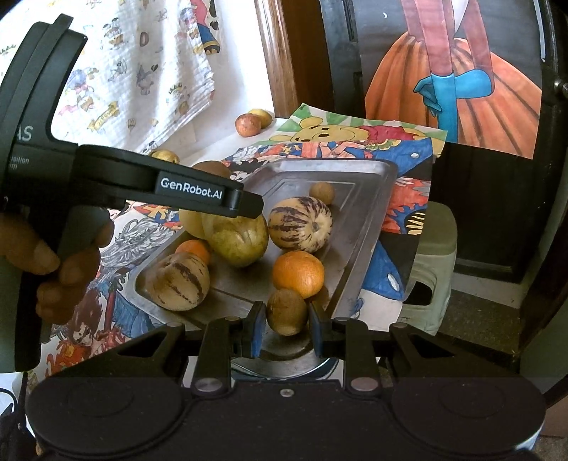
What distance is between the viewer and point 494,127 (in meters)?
0.567

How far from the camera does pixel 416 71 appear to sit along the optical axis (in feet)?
1.939

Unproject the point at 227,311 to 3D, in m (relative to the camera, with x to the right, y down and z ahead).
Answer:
(-0.045, 0.051, 0.195)

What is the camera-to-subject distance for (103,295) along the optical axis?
0.712 ft

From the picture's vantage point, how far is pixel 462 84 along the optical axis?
54.5cm

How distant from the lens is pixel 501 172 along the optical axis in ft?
2.088

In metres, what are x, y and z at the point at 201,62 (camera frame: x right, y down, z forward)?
(-0.193, -0.412, 0.476)

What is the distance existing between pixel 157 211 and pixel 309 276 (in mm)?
274

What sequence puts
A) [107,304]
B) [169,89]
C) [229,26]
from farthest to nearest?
[229,26] → [169,89] → [107,304]

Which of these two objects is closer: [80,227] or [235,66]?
[80,227]

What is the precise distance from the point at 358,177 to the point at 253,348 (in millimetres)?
280

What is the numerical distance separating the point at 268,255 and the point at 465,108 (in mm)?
774

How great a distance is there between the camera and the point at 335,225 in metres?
0.256

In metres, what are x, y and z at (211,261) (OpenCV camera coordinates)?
(-0.071, 0.016, 0.245)

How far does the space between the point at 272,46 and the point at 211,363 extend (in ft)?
2.342

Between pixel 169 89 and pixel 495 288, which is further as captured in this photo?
pixel 495 288

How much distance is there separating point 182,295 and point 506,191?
0.977 metres

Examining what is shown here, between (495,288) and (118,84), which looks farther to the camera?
(495,288)

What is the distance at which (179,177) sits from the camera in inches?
4.09

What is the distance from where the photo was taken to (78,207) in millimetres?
107

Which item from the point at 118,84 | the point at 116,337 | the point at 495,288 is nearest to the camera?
the point at 116,337

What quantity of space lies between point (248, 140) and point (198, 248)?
44.0cm

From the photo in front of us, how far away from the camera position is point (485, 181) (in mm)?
687
